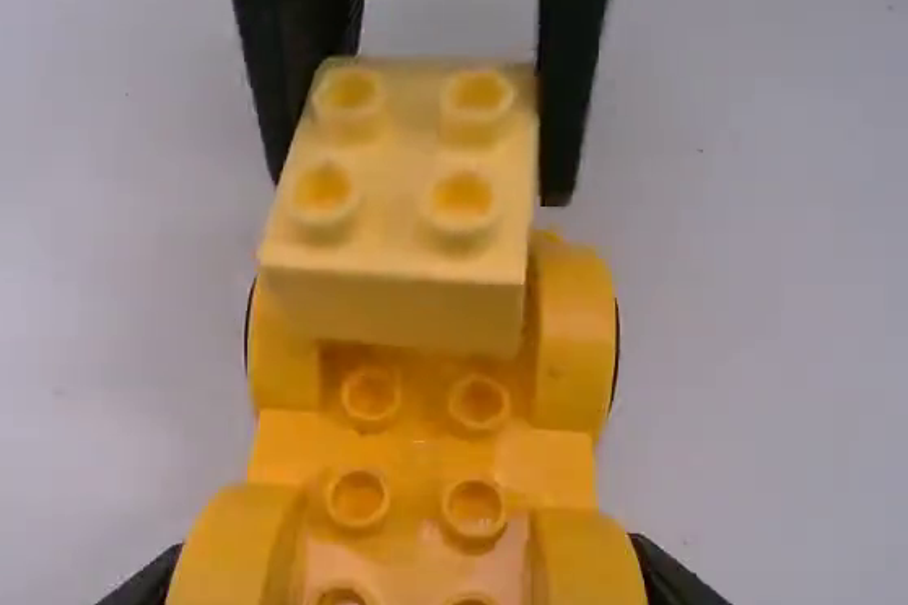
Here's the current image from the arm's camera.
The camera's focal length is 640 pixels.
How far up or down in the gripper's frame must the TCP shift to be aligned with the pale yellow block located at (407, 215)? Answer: up by 2.1 inches
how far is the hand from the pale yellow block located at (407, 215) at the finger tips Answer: approx. 2.1 inches
